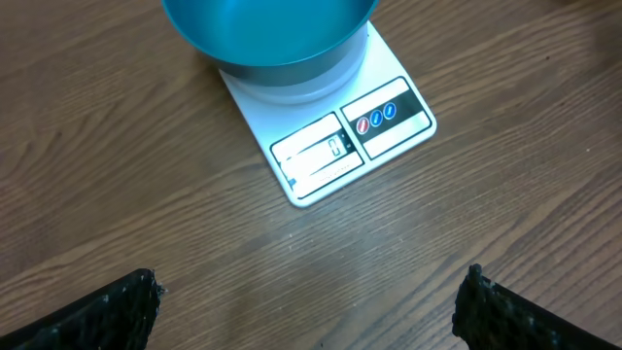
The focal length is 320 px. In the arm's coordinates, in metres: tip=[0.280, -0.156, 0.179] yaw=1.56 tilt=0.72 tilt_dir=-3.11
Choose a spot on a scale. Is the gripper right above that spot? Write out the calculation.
Scale: at (333, 124)
Where the gripper would land: (317, 271)
Gap right in the picture ≈ 0.014 m
Gap up in the picture ≈ 0.126 m
Picture right, in the arm's axes = (cos(yaw), sin(yaw)) = (cos(1.56), sin(1.56)) = (0.011, 1.000)
Picture up, in the arm's axes = (-sin(yaw), cos(yaw)) = (-1.000, 0.011)
Move = gap right × picture right + gap up × picture up = 0.014 × (0.011, 1.000) + 0.126 × (-1.000, 0.011) = (-0.126, 0.015) m
Goal = tip + move = (0.280, -0.156) + (-0.126, 0.015) = (0.154, -0.141) m
Distance to move = √((-0.126)² + 0.015²) = 0.127 m
Lined up (within 0.02 m)? 0.127 ≥ 0.02, so no
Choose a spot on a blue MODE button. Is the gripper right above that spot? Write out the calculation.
Blue MODE button: at (390, 107)
Where the gripper would land: (317, 271)
Gap right in the picture ≈ 0.065 m
Gap up in the picture ≈ 0.144 m
Picture right, in the arm's axes = (cos(yaw), sin(yaw)) = (cos(1.56), sin(1.56)) = (0.011, 1.000)
Picture up, in the arm's axes = (-sin(yaw), cos(yaw)) = (-1.000, 0.011)
Move = gap right × picture right + gap up × picture up = 0.065 × (0.011, 1.000) + 0.144 × (-1.000, 0.011) = (-0.143, 0.067) m
Goal = tip + move = (0.280, -0.156) + (-0.143, 0.067) = (0.137, -0.089) m
Distance to move = √((-0.143)² + 0.067²) = 0.158 m
Lined up (within 0.02 m)? 0.158 ≥ 0.02, so no
